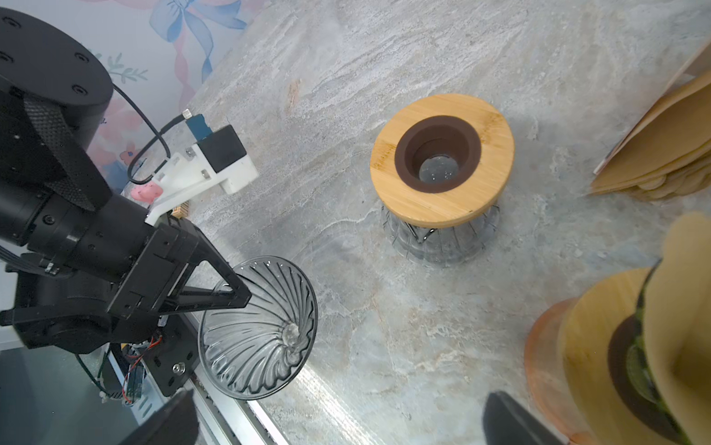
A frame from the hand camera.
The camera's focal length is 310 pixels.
Prompt: Need to know the nearer one: the dripper near (x=259, y=325) or the orange carafe near (x=546, y=367).
Response: The orange carafe

Prompt: Need to know the nearer one: the spot at (x=451, y=314) or the spot at (x=262, y=390).
Response: The spot at (x=262, y=390)

Prompt: Need to know the nearer one: the spot at (x=431, y=290) or the brown collar near (x=442, y=150).
Response: The brown collar near (x=442, y=150)

Prompt: Need to know the nearer one: the spot at (x=237, y=299) or the spot at (x=375, y=115).
Response: The spot at (x=237, y=299)

Prompt: Need to know the nearer one: the spot at (x=88, y=4) or the spot at (x=464, y=122).
Response: The spot at (x=464, y=122)

Prompt: The orange carafe near (x=546, y=367) from the brown collar near (x=442, y=150), distance? (Unit: meters)
Response: 0.17 meters

